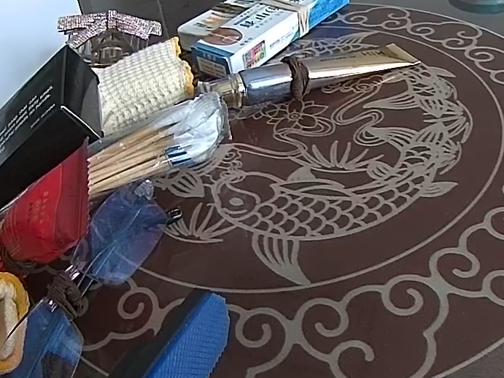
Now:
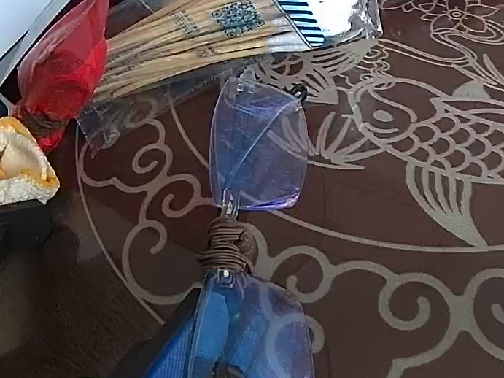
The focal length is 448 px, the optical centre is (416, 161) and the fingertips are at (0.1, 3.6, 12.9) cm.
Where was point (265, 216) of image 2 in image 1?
[156, 282]
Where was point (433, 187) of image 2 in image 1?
[271, 248]
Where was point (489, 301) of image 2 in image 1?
[313, 321]
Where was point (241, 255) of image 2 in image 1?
[141, 312]
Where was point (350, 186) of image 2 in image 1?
[213, 253]
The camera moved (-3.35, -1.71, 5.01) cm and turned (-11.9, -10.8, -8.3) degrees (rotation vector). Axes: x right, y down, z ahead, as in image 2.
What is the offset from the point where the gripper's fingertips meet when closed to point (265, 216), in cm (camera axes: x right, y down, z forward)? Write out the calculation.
Same point in image 1: (156, 282)
Lens distortion: too large to triangulate
Estimated depth ≈ 13.7 cm
Right of the camera ≈ -4.8 cm
Down from the camera ≈ 1.8 cm
From the fingertips = (right, down, depth) − fingertips = (-4.8, 1.8, 13.7) − (0.1, 3.6, 12.9) = (-4.9, -1.8, 0.8) cm
Would the fingertips close on that exact spot? maybe
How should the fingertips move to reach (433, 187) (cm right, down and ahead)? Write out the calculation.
Same point in image 1: (271, 248)
Lens distortion: too large to triangulate
Estimated depth ≈ 14.2 cm
Right of the camera = (x − centre x) × depth / focal length = (433 − 416) × 14.2 / 448 = 0.5 cm
Down from the camera = (y − centre y) × depth / focal length = (187 − 161) × 14.2 / 448 = 0.8 cm
From the fingertips = (right, down, depth) − fingertips = (0.5, 0.8, 14.2) − (0.1, 3.6, 12.9) = (0.4, -2.8, 1.3) cm
Would the fingertips close on that exact spot? no
